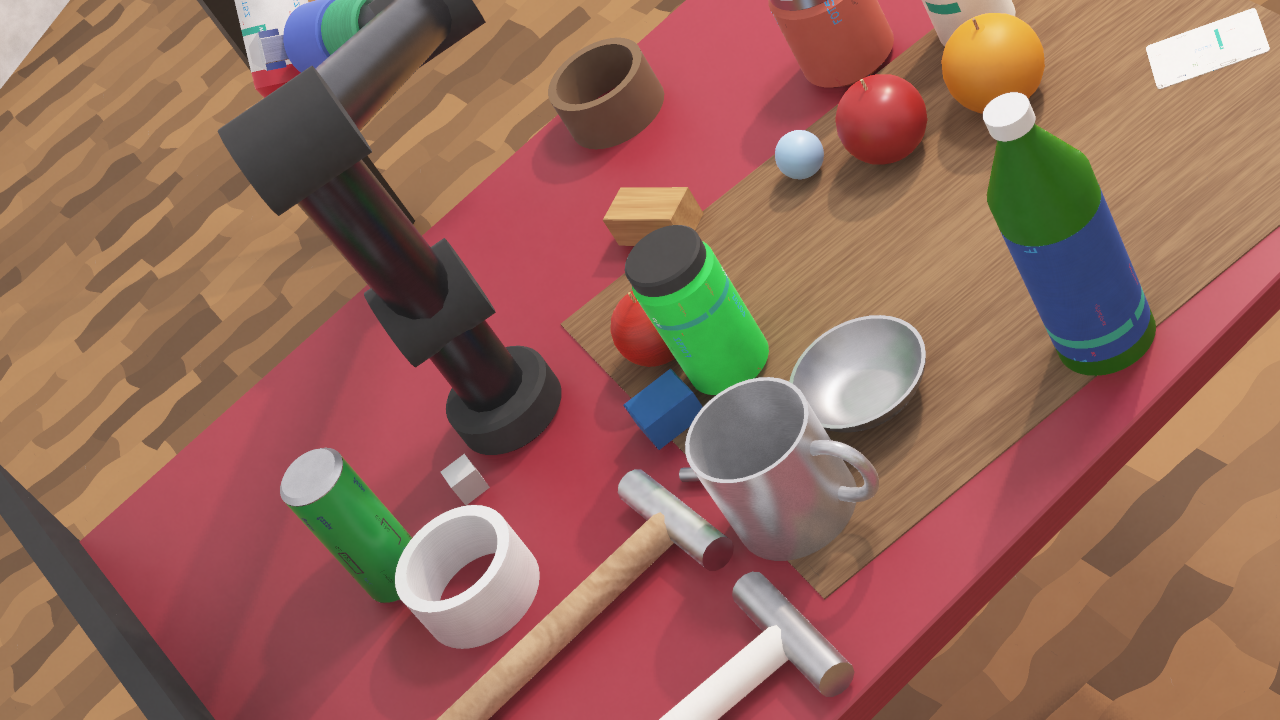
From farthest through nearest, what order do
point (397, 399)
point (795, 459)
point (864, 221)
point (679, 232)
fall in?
point (397, 399)
point (864, 221)
point (679, 232)
point (795, 459)

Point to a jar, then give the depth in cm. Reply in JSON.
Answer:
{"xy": [696, 309], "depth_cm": 149.5}

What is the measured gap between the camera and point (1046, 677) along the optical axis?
2032mm

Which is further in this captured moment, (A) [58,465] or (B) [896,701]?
(A) [58,465]

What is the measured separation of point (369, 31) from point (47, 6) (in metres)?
2.64

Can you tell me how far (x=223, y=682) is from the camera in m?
1.60

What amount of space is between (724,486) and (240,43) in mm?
1579

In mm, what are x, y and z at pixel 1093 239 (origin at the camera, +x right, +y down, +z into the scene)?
(292, -78, 1332)

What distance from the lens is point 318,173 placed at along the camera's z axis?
1339mm

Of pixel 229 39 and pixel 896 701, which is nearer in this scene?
pixel 896 701

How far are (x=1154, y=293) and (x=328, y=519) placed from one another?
2.001 ft

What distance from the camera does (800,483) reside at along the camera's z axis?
138.2 cm

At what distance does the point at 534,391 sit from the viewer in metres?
1.61

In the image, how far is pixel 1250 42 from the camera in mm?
1561

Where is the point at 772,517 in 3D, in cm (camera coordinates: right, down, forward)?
(8.9, 10.6, 139.4)

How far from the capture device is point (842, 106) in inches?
64.12

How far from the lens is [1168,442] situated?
2155 mm

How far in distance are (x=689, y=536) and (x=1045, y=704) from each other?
700 mm
